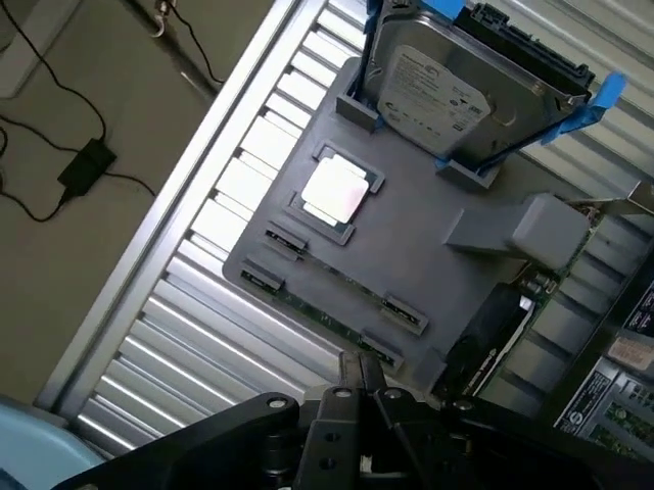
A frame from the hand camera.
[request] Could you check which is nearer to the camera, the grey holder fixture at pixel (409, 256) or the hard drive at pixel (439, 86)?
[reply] the hard drive
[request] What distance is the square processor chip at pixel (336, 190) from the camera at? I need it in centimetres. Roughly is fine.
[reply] ~31 centimetres
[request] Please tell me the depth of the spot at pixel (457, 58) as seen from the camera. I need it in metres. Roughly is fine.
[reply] ~0.18 metres
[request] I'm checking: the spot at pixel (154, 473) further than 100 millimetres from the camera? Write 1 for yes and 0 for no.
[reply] 0
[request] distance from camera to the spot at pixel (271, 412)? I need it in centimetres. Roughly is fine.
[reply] ~10 centimetres
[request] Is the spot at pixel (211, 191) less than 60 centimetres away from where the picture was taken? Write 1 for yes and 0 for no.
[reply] 1
